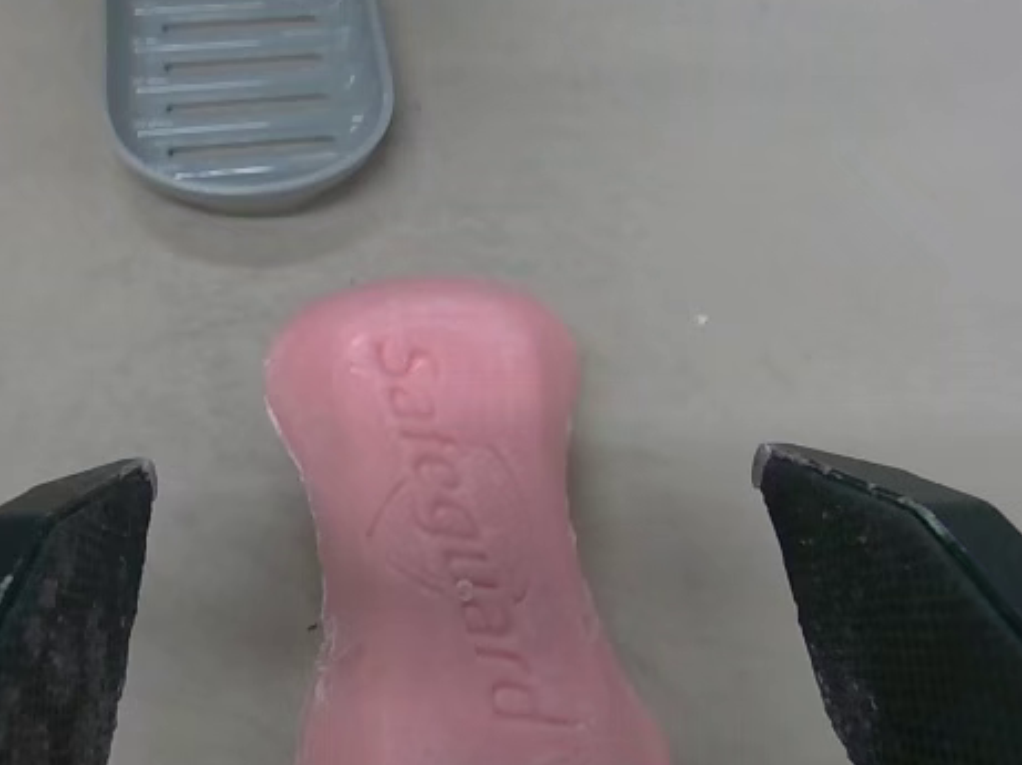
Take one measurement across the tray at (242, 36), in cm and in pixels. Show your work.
Physical size: about 6.1 cm
Edges: (106, 39), (383, 34)
Size in pixels = sqrt((383 - 106)^2 + (39 - 34)^2) = 277 px
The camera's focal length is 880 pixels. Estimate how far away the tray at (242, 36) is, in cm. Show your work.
Distance from the camera = focal length * physical size / size in pixels = 880 * 6.1 / 277 = 19.4 cm
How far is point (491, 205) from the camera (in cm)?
17.8
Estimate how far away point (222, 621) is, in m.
0.130
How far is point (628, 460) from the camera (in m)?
0.147
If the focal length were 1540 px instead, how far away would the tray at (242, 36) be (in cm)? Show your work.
Distance from the camera = focal length * physical size / size in pixels = 1540 * 6.1 / 277 = 33.9 cm
